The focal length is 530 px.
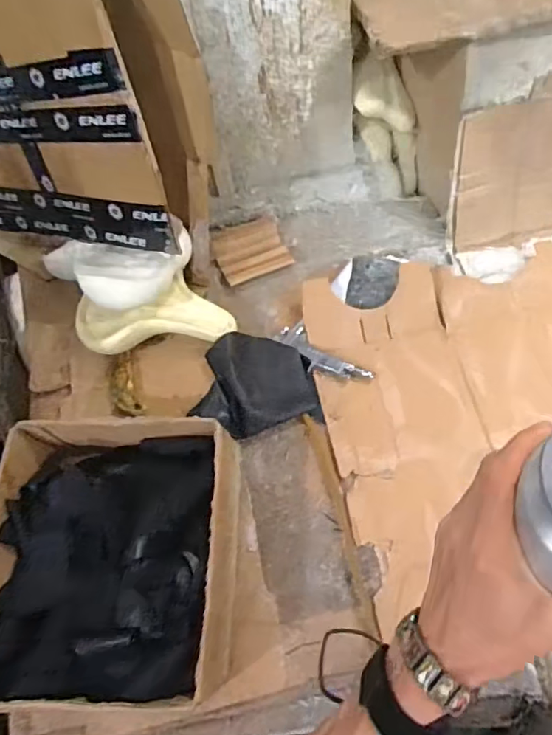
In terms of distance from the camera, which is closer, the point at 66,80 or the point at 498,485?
the point at 498,485

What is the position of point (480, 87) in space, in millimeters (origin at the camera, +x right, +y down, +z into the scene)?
(324, -440, 811)

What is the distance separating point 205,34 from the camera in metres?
0.788

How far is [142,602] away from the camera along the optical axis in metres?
0.658

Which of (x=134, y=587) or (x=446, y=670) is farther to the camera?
(x=134, y=587)

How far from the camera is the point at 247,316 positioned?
0.945m

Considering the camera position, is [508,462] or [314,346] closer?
[508,462]

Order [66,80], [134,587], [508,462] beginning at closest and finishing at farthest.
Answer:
1. [508,462]
2. [134,587]
3. [66,80]

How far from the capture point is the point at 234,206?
102.7cm

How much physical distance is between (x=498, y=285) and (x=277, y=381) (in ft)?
1.436

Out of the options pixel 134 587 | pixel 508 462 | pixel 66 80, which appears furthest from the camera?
pixel 66 80

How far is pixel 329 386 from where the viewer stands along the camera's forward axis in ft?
2.802

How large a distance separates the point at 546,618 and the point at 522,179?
0.865 m

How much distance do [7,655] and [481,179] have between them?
3.204ft

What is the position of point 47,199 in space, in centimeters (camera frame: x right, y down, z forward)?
(-36.6, -27.5, 94.0)

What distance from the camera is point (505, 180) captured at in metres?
0.921

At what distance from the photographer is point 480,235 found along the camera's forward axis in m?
0.964

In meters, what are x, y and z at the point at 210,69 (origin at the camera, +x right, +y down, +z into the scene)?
(-0.092, -0.447, 0.831)

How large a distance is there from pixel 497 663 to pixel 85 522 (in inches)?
21.72

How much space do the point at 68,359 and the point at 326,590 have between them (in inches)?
21.84

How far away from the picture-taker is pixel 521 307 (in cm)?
89.5

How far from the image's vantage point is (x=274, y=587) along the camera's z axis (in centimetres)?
73.3

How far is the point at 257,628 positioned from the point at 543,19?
0.966m
